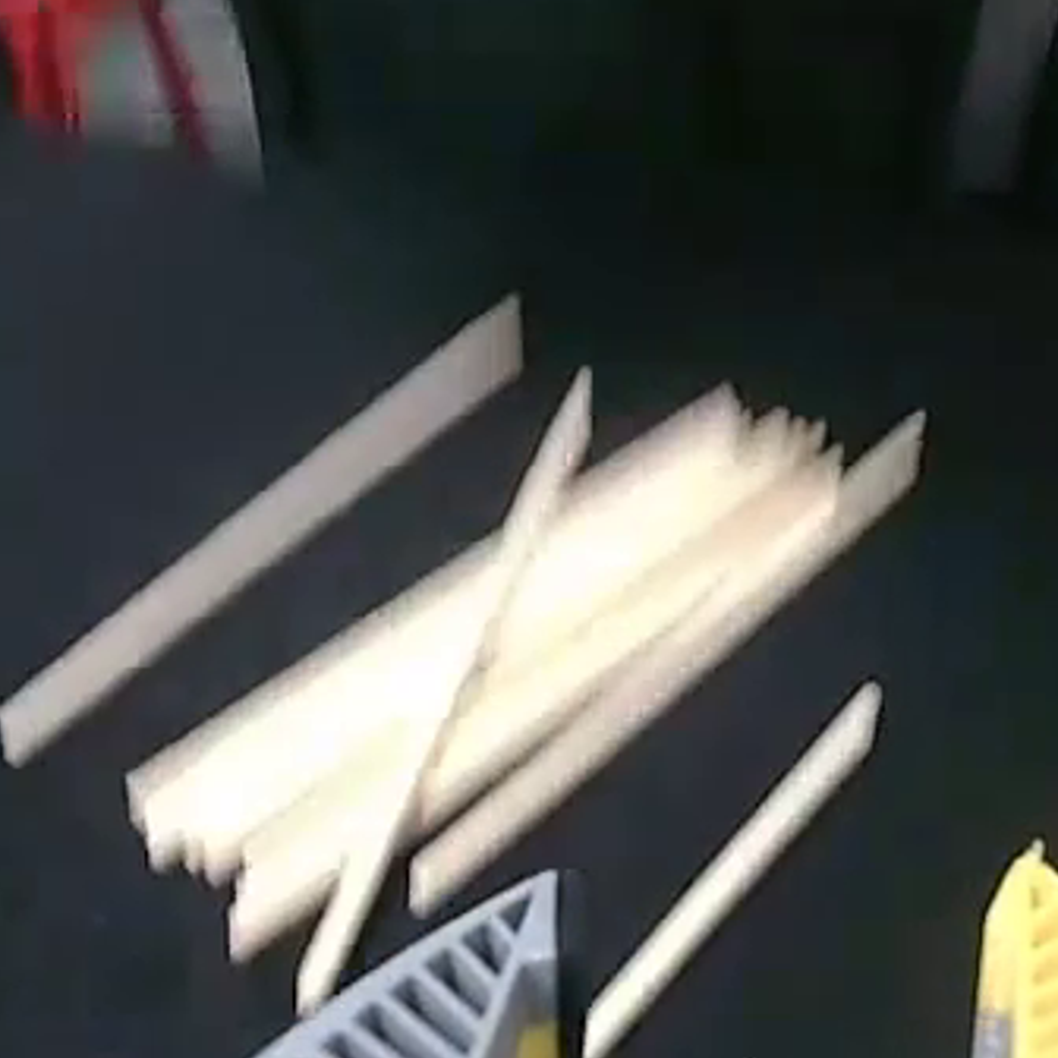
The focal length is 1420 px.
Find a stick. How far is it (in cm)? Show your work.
Pixel: (480, 360)
Edge pixels: (0, 740), (518, 329)
Span in pixels = √((518 - 0)² + (740 - 329)²) = 661 px
Real span ≈ 20.1 cm
Distance from the camera = focal length · real span / span in pixels = 1420 · 20.1 / 661 = 43.2 cm
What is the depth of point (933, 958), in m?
0.31
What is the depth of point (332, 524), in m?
0.41
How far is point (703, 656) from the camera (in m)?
0.37
